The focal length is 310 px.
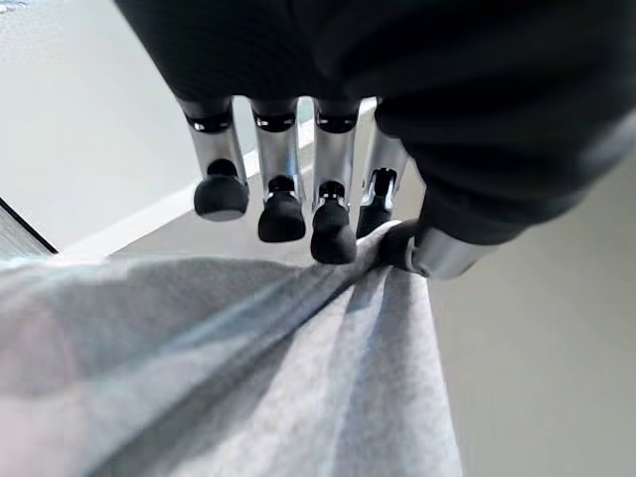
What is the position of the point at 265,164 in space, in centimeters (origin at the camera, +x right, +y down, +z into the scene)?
(-2.4, -3.8, 12.8)

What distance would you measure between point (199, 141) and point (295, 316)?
69 mm

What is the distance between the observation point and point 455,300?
55.2 centimetres

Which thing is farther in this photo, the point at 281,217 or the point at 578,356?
the point at 578,356

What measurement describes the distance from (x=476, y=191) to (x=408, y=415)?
5.7cm

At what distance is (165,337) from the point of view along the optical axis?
0.317ft

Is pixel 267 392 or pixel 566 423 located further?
pixel 566 423

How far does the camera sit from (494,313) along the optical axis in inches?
20.82

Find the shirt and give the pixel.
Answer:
[297,358]

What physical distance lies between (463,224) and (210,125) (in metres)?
0.084

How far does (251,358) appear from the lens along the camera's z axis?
0.306 ft

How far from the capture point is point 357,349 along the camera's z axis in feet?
0.309

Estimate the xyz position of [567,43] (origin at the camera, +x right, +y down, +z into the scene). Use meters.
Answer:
(0.032, -0.028, 0.040)

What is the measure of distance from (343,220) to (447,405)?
0.068 m

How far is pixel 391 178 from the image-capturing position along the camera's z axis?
129 millimetres

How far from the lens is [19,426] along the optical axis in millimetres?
79

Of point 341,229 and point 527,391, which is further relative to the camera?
point 527,391

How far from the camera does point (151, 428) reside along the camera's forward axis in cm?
8.1
